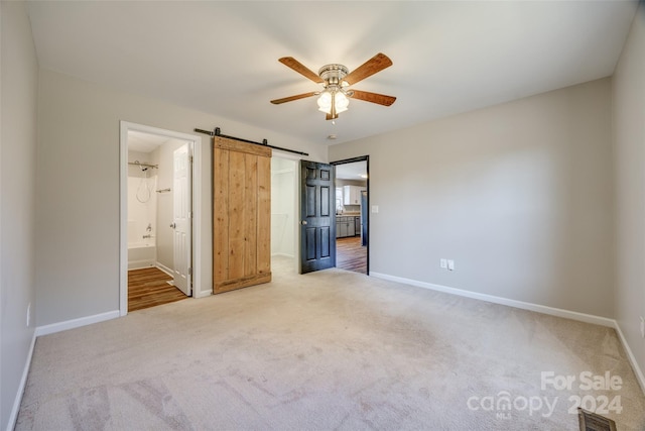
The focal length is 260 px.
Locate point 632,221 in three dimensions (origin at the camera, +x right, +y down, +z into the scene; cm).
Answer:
(230, 4, 194)

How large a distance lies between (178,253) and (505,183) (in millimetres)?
4465

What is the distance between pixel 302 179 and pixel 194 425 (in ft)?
12.1

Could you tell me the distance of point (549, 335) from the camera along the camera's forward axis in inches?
92.7

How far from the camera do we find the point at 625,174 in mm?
2119

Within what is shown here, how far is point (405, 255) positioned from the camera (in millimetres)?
4070

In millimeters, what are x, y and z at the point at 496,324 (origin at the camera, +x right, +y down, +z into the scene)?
(1726, 1080, 2590)

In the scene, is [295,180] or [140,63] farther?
[295,180]

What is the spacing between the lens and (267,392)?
1.62 metres

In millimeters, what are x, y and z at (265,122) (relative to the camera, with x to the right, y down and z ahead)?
(-835, -1360, 3826)

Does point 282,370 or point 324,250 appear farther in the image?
point 324,250

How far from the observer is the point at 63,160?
2.48 m

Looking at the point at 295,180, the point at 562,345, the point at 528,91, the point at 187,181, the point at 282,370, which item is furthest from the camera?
the point at 295,180

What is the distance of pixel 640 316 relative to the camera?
1718 millimetres

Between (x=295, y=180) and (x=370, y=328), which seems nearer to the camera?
(x=370, y=328)

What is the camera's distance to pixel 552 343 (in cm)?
221

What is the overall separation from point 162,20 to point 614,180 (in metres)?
4.05

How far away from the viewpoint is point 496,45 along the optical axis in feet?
6.74

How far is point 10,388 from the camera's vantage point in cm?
135

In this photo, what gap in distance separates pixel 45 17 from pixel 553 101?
177 inches

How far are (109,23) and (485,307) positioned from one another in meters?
4.35

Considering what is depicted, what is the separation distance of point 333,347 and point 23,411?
6.17 ft

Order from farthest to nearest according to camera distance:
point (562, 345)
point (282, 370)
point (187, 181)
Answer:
point (187, 181) → point (562, 345) → point (282, 370)
